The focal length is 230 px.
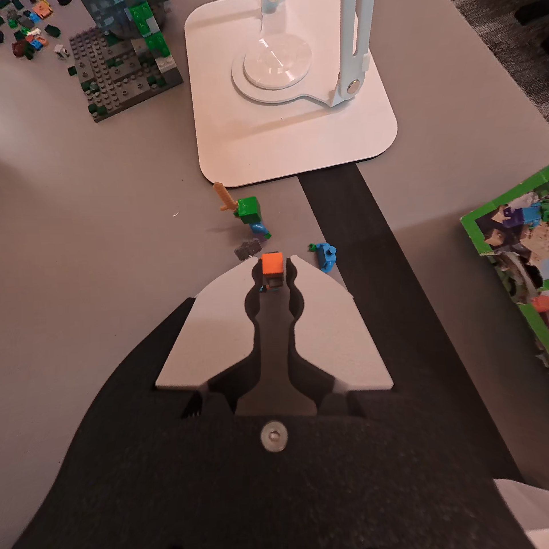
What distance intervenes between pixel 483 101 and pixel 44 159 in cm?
40.0

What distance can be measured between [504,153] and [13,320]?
41.1 cm

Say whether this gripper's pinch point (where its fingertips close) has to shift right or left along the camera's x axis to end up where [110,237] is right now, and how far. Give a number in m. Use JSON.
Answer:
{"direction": "left", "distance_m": 0.140}

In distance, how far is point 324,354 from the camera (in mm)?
72

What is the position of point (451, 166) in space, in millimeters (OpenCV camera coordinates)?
(138, -84, 180)

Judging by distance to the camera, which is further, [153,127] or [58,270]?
[153,127]

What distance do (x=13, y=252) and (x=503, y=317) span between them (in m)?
0.388

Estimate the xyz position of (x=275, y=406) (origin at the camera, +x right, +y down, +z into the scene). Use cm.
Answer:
(0.1, 8.8, 15.3)

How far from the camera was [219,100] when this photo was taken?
8.44 inches

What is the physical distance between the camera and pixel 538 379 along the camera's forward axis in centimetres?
14.1

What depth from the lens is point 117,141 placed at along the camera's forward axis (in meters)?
0.221

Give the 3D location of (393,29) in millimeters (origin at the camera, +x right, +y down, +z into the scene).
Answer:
(112, -231, 217)

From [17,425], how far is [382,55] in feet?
1.394

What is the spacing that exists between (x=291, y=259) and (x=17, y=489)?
243 mm

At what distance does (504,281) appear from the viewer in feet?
0.498

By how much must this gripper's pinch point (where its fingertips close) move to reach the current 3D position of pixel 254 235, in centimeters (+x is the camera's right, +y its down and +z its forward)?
(-1.6, -2.3, 3.9)

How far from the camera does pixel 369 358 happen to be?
71mm

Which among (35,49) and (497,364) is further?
(35,49)

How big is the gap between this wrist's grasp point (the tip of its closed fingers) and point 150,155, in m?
0.168

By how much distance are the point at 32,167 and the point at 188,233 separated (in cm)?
18.2

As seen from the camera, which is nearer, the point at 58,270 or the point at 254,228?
the point at 254,228

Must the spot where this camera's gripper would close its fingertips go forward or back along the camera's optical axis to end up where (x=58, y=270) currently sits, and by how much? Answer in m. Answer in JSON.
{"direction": "forward", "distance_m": 0.050}

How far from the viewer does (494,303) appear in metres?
0.154

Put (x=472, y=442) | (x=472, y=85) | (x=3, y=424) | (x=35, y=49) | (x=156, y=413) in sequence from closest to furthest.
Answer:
(x=156, y=413) → (x=472, y=442) → (x=3, y=424) → (x=472, y=85) → (x=35, y=49)

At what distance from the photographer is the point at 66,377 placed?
17.2cm

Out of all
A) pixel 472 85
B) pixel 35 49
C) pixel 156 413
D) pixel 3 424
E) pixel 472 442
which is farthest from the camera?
pixel 35 49

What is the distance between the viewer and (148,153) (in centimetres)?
21.4
